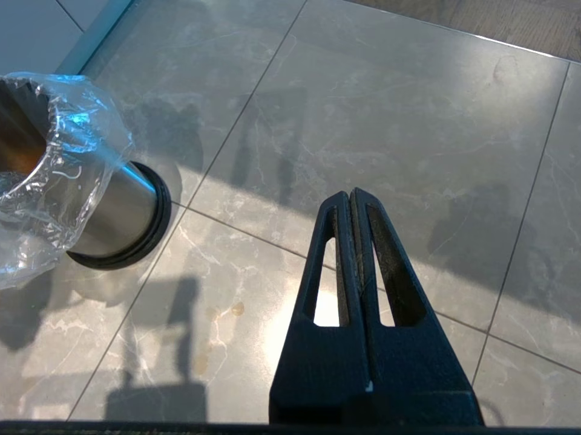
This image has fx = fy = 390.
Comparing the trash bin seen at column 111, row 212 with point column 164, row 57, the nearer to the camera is the trash bin seen at column 111, row 212.
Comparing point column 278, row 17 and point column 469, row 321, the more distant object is point column 278, row 17.
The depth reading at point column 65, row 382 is 67.8 centimetres.
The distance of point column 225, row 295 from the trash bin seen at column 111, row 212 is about 22.8 centimetres.
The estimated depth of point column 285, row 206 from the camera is 71.9 centimetres.
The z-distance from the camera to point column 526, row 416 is 53.5 centimetres.
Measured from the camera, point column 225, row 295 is 68.3 centimetres away.
